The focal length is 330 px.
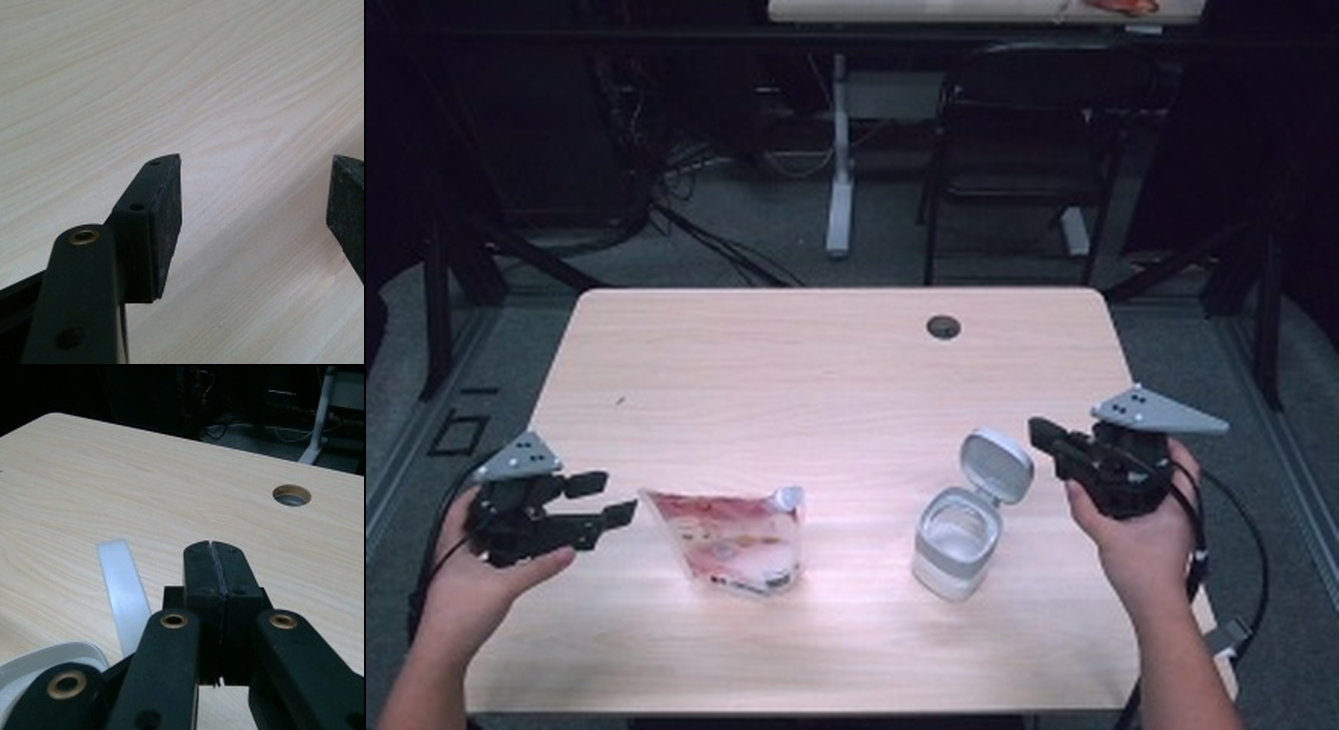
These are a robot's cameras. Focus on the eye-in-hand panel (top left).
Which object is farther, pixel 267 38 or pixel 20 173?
pixel 267 38

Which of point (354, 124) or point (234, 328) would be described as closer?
point (234, 328)

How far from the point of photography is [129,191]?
0.297 ft

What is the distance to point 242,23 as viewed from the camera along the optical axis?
1.079 feet

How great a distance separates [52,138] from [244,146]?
14.6cm

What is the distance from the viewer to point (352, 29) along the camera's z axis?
1.046ft

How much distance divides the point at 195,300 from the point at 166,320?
0.020m

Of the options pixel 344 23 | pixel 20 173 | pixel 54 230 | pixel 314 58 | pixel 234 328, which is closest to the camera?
pixel 234 328

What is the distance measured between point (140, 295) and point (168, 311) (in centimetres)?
12.1

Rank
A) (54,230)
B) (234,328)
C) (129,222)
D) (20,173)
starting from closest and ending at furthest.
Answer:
(129,222)
(234,328)
(54,230)
(20,173)

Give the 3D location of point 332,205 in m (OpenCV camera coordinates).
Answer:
(0.053, 0.008, 0.109)

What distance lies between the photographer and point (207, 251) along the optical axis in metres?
0.214

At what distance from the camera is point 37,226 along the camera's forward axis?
0.232 meters

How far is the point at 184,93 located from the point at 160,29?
8.8 cm

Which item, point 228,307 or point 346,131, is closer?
point 228,307

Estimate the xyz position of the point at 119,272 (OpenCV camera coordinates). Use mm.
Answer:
(-13, 19, 74)

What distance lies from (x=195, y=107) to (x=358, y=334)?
0.666ft

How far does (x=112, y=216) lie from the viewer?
0.270 feet

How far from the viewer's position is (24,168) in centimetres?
25.5

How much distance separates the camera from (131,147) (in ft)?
0.849

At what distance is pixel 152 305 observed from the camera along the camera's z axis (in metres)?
0.200

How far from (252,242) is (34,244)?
140 mm

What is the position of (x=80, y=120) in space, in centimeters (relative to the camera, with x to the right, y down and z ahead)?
(-7.7, -4.8, 27.5)
